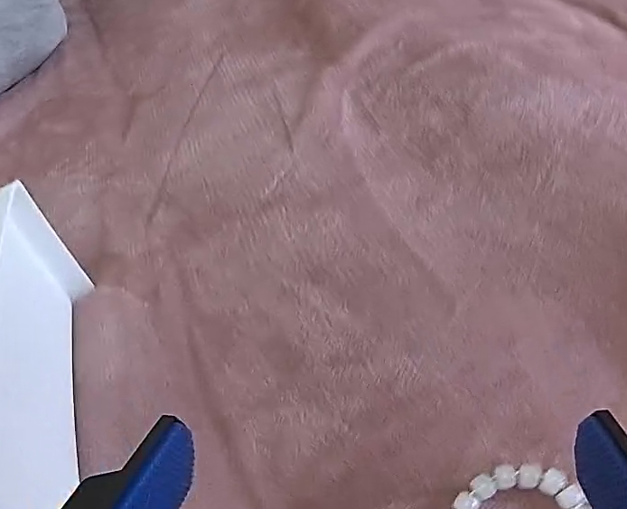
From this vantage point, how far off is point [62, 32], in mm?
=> Relative to the camera, point [62, 32] sits at a depth of 605 millimeters.
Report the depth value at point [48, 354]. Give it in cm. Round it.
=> In camera coordinates, point [48, 354] has a depth of 28 centimeters.
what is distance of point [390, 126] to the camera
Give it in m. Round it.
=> The estimated depth of point [390, 126] from the camera is 0.36 meters.
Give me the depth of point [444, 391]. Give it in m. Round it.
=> Relative to the camera, point [444, 391] sits at a depth of 0.24 meters.
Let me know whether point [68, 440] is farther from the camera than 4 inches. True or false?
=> true
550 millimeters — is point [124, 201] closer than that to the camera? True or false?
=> true
